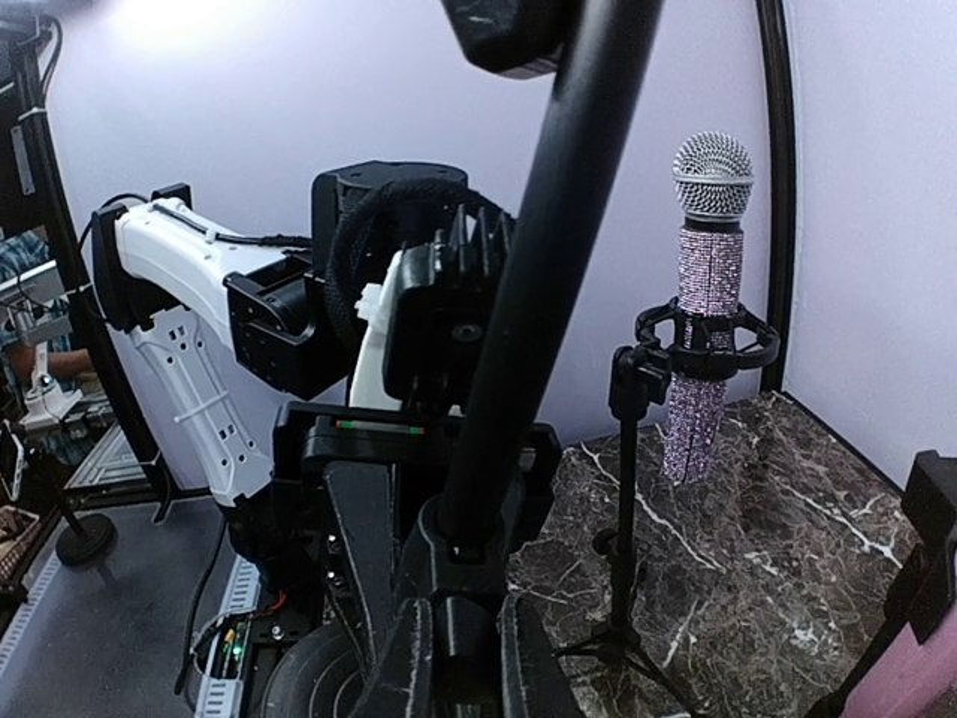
- Where does the glittered microphone lie, in inches, relative to the point between the gripper's closed fingertips? Use camera axes x right, y down, z forward.
= (5.5, -6.4, 6.2)
